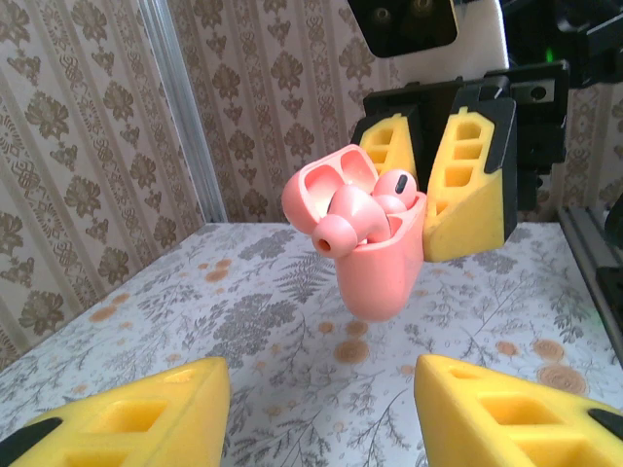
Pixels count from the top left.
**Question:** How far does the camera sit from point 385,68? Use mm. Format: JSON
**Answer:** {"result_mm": 660}

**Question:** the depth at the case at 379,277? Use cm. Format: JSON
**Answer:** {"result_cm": 11}

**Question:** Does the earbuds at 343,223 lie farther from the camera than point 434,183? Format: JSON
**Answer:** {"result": false}

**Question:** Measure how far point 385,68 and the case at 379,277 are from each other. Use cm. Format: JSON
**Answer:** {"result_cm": 64}

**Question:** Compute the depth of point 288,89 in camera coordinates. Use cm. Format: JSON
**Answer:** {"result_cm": 74}

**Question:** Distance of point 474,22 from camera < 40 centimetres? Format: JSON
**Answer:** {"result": true}

